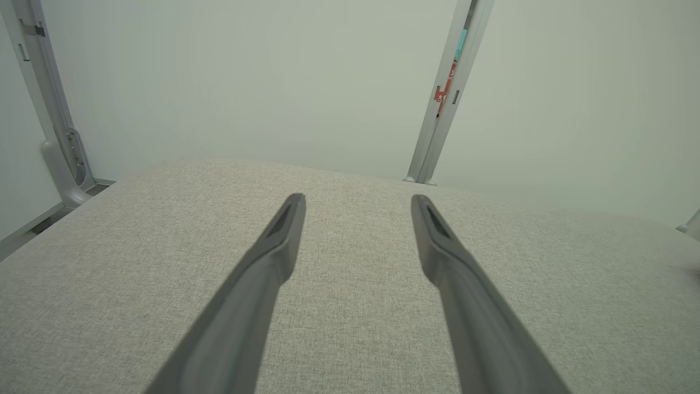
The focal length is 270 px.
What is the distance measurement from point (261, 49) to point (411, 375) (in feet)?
2.270

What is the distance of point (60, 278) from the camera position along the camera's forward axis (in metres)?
0.216

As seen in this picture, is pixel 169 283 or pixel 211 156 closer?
pixel 169 283

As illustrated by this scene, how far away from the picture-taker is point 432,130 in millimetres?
727

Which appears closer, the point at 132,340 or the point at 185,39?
the point at 132,340

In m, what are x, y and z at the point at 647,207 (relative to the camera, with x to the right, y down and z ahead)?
(0.978, 0.064, 0.835)

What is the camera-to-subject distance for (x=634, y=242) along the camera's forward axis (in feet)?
1.356

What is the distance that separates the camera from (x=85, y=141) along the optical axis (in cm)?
75.1

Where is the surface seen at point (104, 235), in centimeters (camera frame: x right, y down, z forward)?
(-25.1, 4.9, 26.4)

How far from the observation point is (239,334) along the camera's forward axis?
0.193 ft

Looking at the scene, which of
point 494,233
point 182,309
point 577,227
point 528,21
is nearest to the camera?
point 182,309

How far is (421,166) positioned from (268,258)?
0.748 meters

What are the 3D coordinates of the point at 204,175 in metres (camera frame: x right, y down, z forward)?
(-0.212, -0.018, 0.387)

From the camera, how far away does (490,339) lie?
2.23 inches

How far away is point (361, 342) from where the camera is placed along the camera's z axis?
0.672 ft

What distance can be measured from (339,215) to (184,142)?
63.6cm

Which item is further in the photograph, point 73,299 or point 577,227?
point 577,227

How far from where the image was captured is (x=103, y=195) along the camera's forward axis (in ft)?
1.102

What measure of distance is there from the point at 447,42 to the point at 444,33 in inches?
0.87

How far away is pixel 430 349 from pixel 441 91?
0.620 metres

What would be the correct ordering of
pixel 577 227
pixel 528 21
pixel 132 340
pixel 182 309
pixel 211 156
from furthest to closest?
pixel 211 156 → pixel 528 21 → pixel 577 227 → pixel 182 309 → pixel 132 340

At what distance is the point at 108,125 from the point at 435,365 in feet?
3.158

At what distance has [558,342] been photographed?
22.8cm
